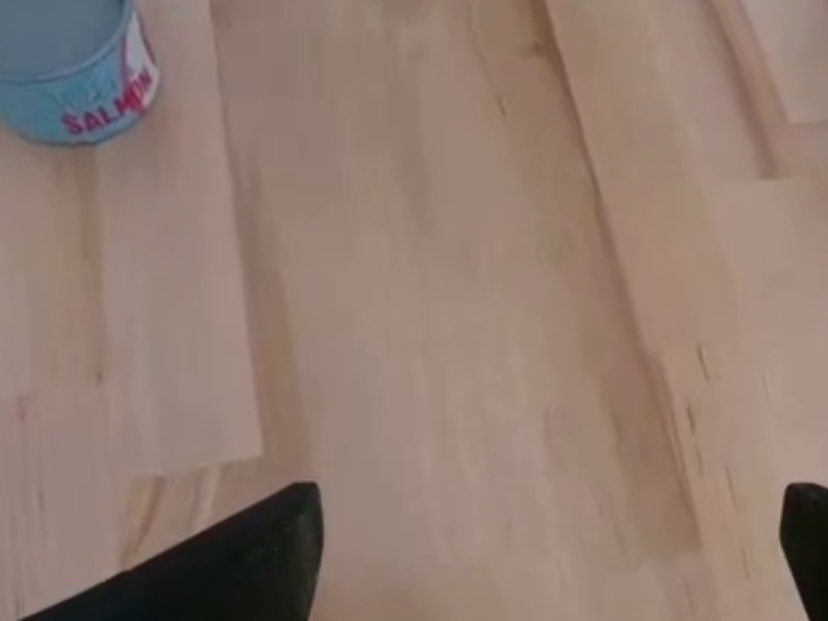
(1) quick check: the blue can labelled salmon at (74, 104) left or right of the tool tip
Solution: Left
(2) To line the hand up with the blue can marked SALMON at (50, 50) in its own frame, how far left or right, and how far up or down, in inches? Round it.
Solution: 6 inches to the left / 3 inches up
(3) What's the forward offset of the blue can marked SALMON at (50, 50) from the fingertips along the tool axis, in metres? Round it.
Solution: 0.16 metres
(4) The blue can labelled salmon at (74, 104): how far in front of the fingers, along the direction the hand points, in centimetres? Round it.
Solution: 16 centimetres
